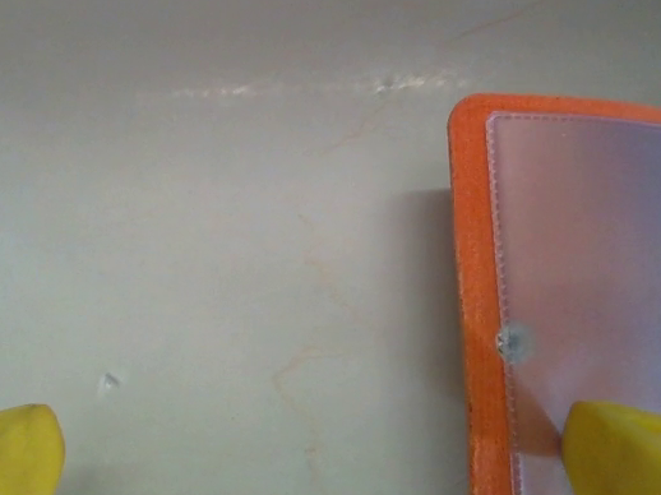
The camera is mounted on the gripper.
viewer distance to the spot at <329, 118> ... 0.13 meters
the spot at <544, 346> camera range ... 0.10 meters
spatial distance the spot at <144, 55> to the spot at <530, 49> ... 0.10 meters
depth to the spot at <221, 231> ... 0.12 meters
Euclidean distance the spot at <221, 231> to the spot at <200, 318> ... 0.02 meters
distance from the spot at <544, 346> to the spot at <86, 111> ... 0.12 meters
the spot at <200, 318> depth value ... 0.12 meters
